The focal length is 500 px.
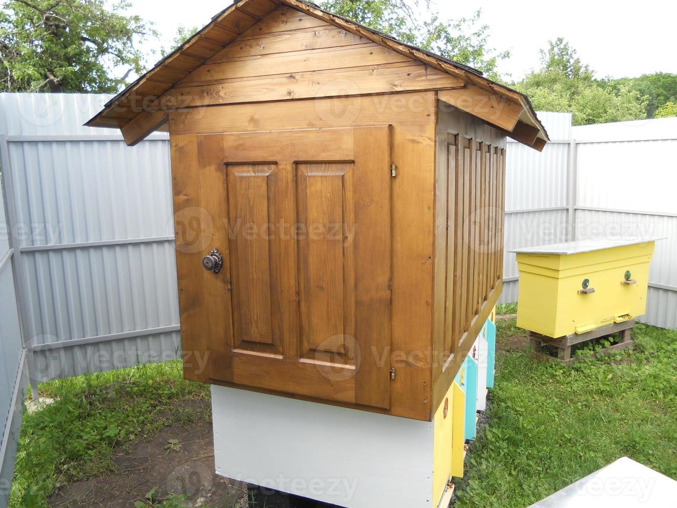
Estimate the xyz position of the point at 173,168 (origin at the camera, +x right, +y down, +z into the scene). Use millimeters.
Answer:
(-1003, -520, 2993)

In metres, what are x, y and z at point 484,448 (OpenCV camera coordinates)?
(1.28, 1.69, 4.40)

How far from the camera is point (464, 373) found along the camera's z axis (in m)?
3.62

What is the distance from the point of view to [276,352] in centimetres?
289

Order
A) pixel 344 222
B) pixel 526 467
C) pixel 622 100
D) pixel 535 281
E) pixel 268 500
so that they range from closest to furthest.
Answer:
pixel 344 222 → pixel 268 500 → pixel 526 467 → pixel 535 281 → pixel 622 100

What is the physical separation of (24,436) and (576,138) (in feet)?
28.8

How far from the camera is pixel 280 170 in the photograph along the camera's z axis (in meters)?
2.71

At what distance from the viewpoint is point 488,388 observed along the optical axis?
5177 millimetres

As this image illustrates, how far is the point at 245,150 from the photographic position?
2774mm

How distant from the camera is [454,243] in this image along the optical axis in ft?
9.75

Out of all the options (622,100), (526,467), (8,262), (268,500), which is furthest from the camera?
(622,100)

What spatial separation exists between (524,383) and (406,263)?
3.88 meters

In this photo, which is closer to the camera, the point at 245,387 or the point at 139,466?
the point at 245,387

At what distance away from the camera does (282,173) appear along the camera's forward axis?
2.71 meters

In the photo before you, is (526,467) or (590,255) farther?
(590,255)

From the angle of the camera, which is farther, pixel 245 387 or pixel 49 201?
pixel 49 201

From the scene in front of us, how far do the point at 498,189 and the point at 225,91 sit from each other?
9.31 ft

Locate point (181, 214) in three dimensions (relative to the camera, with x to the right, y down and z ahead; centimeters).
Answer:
(-95, -24, 298)

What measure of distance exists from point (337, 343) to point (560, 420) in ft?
10.4

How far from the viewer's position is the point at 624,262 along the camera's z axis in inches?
249

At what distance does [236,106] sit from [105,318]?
13.6 ft

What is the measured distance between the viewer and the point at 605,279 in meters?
6.18

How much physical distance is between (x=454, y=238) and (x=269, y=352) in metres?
1.28
